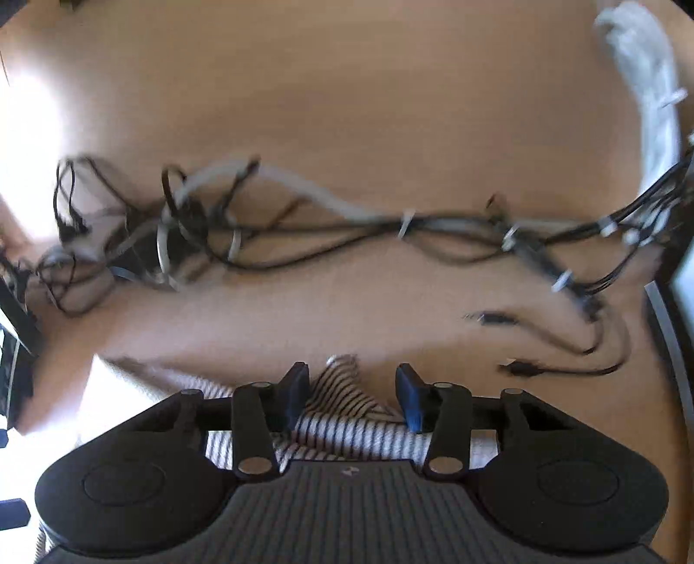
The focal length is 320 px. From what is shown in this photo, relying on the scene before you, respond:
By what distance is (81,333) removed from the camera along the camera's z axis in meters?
0.228

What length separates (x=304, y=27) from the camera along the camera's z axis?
0.500 ft

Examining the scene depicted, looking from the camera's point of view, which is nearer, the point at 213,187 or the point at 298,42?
the point at 298,42

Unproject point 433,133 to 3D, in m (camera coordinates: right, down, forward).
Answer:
(0.053, -0.109, 0.192)

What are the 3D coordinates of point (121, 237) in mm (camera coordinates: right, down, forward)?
(-227, -61, 259)

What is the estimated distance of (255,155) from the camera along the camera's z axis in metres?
0.228

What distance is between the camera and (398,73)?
167 millimetres

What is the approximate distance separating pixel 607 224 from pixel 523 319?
0.326ft

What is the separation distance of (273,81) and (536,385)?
24.8cm

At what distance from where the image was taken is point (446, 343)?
0.176 metres

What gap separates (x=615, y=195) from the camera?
7.03 inches

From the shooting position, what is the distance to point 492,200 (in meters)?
0.211

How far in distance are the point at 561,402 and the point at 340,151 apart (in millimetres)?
211

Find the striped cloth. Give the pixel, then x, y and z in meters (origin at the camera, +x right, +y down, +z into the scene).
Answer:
(343, 391), at (-0.004, 0.039, 0.136)

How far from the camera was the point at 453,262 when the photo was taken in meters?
0.211

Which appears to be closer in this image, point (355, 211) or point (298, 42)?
point (298, 42)

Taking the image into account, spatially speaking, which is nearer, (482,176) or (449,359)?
(449,359)

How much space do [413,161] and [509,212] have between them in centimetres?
7.8
